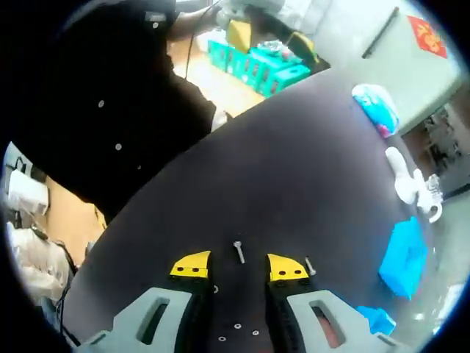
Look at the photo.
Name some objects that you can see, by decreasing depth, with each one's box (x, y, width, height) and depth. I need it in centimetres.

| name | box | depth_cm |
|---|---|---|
| green plastic basket | [208, 40, 21, 31] | 109.6 |
| green plastic basket | [227, 47, 20, 32] | 104.3 |
| green plastic basket | [261, 65, 50, 33] | 88.8 |

